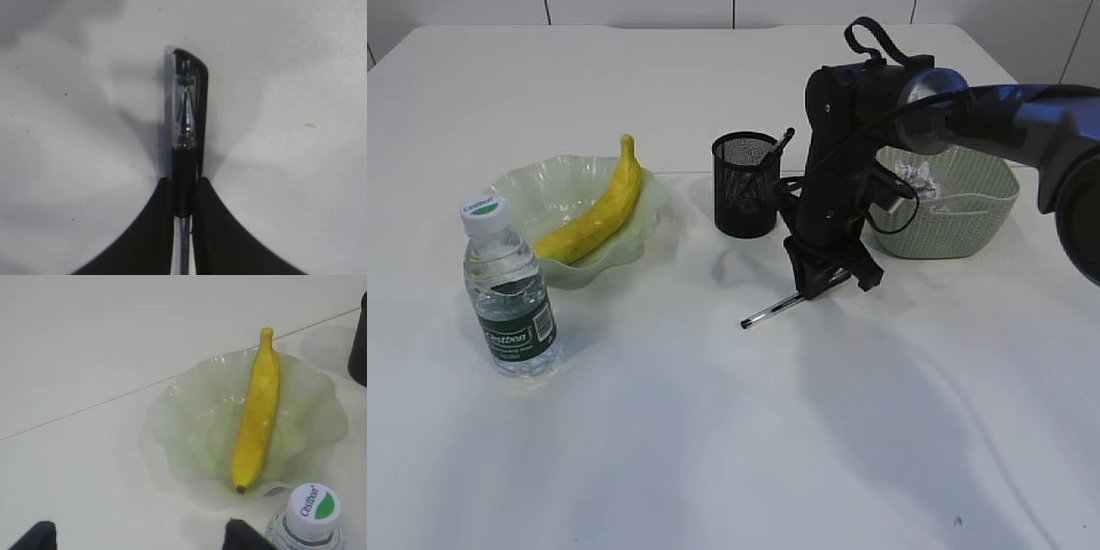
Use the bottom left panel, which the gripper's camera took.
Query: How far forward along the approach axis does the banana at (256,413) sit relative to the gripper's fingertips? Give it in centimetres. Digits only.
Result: 36.2
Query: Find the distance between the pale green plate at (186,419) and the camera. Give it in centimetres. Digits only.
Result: 51.8
